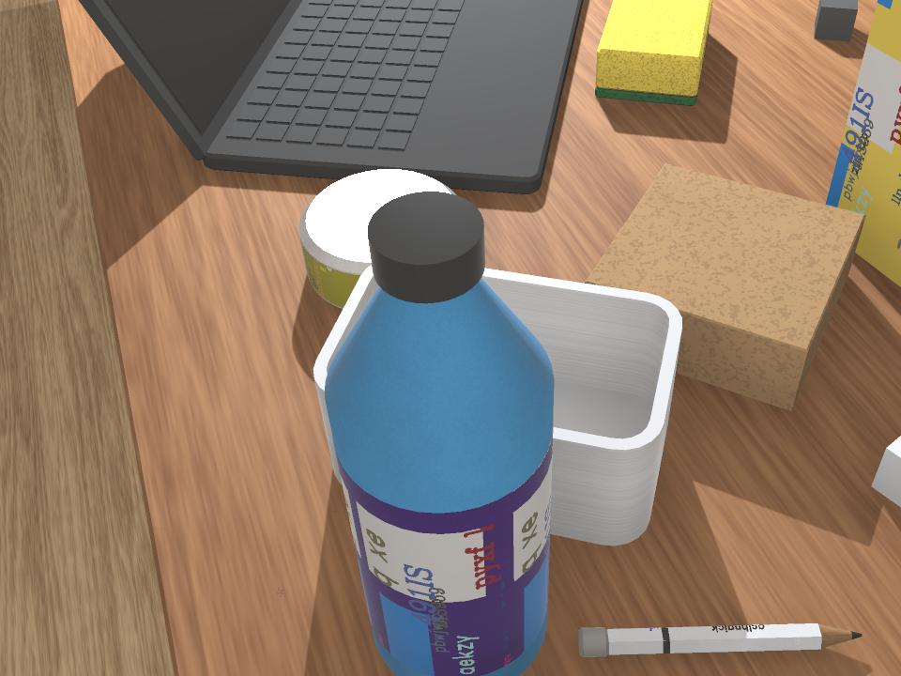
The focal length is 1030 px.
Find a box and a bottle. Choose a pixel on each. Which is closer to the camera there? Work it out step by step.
Box: at (737, 276), depth ~ 46.8 cm
Bottle: at (445, 450), depth ~ 27.8 cm
Compare the depths: 27.8 < 46.8
Closer: bottle
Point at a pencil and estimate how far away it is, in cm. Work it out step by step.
Location: (710, 638)
Opposite edges: (578, 642), (860, 637)
Size in pixels = sqrt((860 - 578)**2 + (642 - 637)**2) = 282 px
Real size ~ 10.3 cm
Depth = focal length * real size / size in pixels = 1030 * 10.3 / 282 = 37.6 cm
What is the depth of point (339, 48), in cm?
68.9
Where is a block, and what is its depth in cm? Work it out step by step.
Location: (835, 20)
Opposite edges: (816, 18), (854, 21)
Size in pixels = sqrt((854 - 816)**2 + (21 - 18)**2) = 38 px
Real size ~ 2.5 cm
Depth = focal length * real size / size in pixels = 1030 * 2.5 / 38 = 67.8 cm
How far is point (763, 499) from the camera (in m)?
0.428
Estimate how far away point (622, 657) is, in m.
0.381
